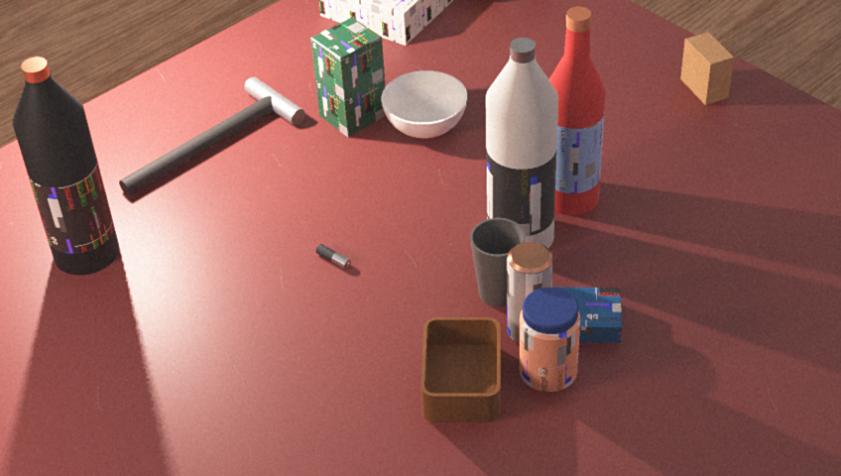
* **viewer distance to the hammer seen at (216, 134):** 2.05 m
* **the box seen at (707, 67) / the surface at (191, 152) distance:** 0.74 m
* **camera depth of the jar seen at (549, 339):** 1.64 m
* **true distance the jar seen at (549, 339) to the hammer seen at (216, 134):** 0.66 m
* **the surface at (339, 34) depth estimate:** 2.01 m
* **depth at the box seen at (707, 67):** 2.05 m
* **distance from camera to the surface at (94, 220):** 1.84 m
